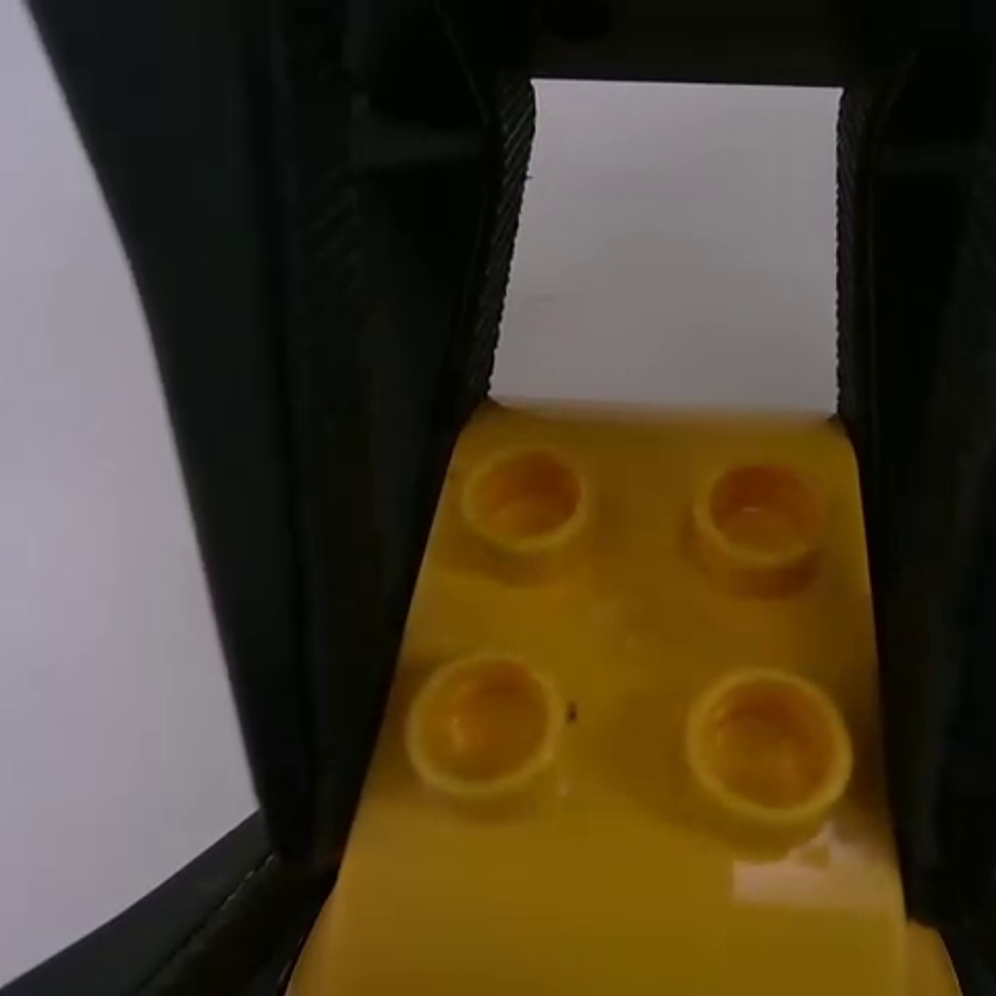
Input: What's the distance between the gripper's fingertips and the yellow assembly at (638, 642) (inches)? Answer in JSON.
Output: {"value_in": 1.9}
